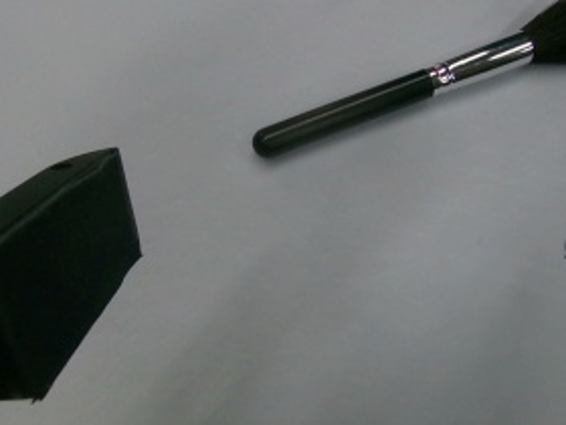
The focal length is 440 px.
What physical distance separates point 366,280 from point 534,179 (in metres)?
0.079

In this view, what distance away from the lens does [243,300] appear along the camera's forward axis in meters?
0.160

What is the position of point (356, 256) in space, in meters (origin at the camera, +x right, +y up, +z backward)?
(0.028, -0.016, -0.161)

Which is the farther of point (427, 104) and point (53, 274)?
point (427, 104)

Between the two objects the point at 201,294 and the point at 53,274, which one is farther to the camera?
the point at 201,294

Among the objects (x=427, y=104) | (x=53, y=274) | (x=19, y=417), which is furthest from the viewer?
(x=427, y=104)

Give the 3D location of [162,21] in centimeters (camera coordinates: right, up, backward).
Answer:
(-5.2, 8.3, -19.4)

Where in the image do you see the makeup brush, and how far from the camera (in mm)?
(425, 77), 169 mm

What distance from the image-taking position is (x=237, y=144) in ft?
0.578

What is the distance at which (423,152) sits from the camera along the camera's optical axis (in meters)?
0.170

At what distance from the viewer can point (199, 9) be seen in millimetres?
195

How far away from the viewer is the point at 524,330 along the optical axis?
5.90 inches

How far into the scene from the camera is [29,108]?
0.612 feet

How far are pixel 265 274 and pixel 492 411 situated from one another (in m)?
0.092

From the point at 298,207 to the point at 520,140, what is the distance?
94 millimetres

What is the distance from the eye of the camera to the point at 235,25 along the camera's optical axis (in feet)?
0.628

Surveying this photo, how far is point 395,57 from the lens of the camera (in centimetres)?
18.2
